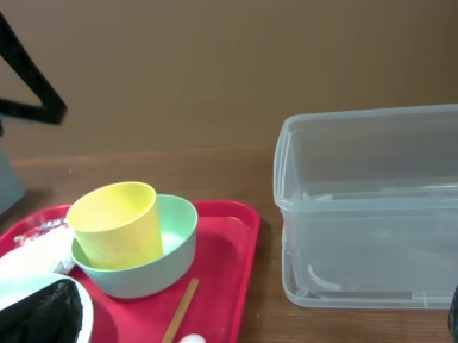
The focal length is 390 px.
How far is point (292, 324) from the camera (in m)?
0.309
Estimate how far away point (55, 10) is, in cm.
56.6
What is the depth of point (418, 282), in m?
0.315
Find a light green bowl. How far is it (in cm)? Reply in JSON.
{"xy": [135, 282], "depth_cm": 32.5}
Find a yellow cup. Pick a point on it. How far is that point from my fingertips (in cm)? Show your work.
Where the fingertips would meet: pixel (264, 300), depth ≈ 9.5 cm
Yellow cup: pixel (124, 232), depth ≈ 30.7 cm
Ahead = object depth − fingertip depth = 30.7 − 9.5 = 21.2 cm
Right of the fingertips ≈ -11.2 cm
Down from the fingertips ≈ 2.5 cm
Total distance = √(ahead² + right² + down²) = √(21.2² + (-11.2)² + 2.5²) = 24.1 cm
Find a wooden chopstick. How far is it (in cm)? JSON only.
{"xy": [175, 324], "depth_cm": 31.2}
